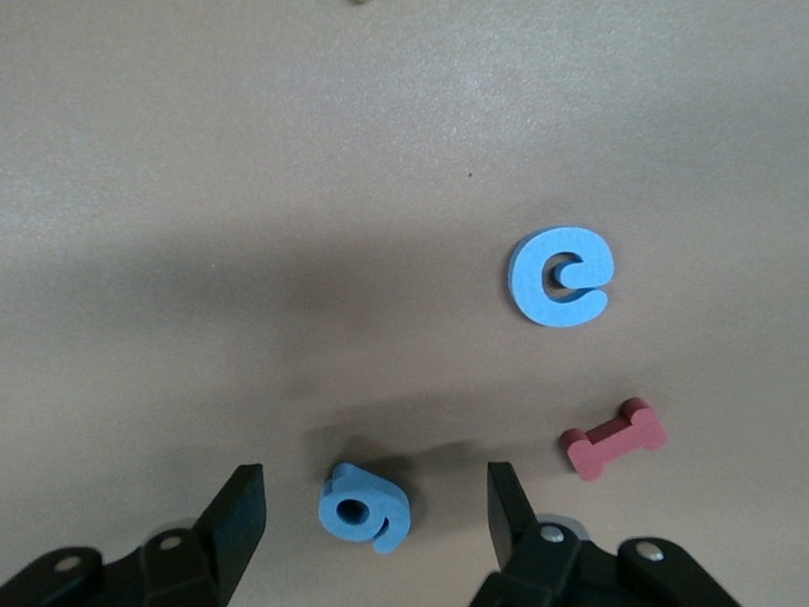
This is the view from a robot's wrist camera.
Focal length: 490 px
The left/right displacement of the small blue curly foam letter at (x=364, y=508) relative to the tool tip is 0.4 centimeters left.
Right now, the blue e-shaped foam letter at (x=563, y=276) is 9.1 centimeters from the gripper tips.
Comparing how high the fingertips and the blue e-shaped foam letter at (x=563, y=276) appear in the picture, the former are lower.
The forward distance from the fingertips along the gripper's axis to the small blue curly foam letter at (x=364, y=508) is 1.0 centimeters.
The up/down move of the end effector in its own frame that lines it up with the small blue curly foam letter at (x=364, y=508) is 1.5 centimeters down.
